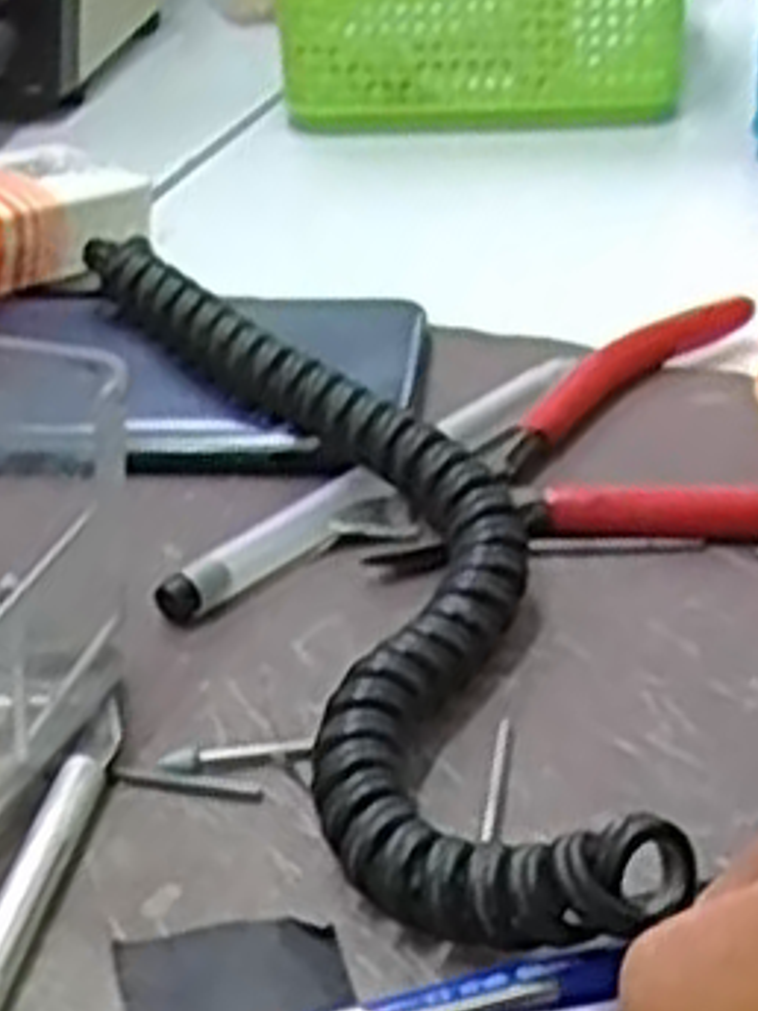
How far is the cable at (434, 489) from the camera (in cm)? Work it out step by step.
Edges: (142, 238), (505, 952)
Physical size ≈ 15.5 cm
Size in the image = sqrt((505 - 142)^2 + (952 - 238)^2) = 801 px
Focal length ≈ 1800 px
Distance = focal length * physical size / size in the image = 1800 * 15.5 / 801 = 34.8 cm
